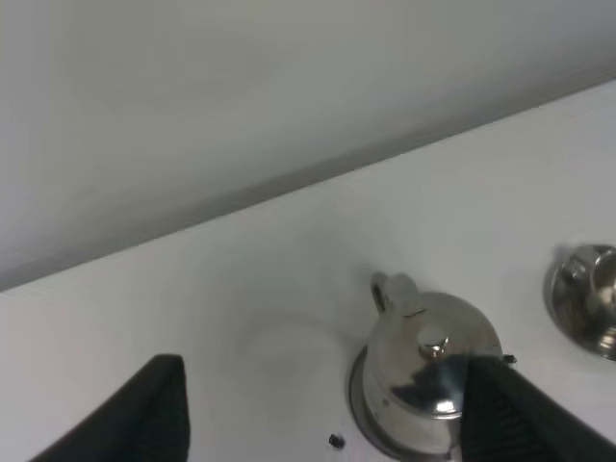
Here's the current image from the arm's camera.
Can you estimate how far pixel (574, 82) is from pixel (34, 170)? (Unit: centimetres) About 53.0 centimetres
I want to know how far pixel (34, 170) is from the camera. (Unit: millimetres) About 438 millimetres
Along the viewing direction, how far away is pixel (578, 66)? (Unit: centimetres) About 60.4 centimetres
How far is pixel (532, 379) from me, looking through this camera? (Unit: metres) About 0.414 metres
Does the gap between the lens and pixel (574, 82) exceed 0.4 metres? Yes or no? Yes
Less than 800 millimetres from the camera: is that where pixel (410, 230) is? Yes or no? Yes
